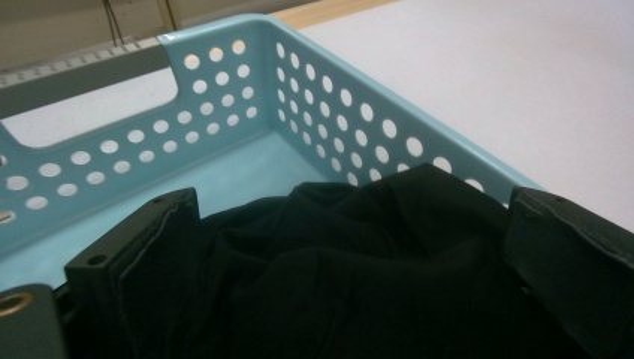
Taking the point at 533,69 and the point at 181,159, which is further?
the point at 533,69

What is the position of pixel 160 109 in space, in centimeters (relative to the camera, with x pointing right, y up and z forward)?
(-9.1, 4.0, 18.7)

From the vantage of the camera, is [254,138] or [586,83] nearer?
[254,138]

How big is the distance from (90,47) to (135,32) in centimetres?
16.2

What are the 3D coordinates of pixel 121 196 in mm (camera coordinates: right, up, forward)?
(-121, -10, 200)

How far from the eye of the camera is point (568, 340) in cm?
6.9

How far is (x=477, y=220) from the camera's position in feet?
0.319

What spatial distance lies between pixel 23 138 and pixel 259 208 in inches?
8.20

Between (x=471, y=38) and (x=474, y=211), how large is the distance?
13.89 inches

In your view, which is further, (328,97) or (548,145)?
(548,145)

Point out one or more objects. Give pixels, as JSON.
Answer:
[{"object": "cloth", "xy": [352, 269]}]

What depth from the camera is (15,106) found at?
145 millimetres

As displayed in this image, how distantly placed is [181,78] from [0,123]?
83 mm

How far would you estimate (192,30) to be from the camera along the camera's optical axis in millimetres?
177

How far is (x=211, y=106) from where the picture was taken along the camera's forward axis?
0.206 m

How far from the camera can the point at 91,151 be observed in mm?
176

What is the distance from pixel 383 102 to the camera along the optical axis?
146 millimetres

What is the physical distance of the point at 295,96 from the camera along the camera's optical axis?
0.203m
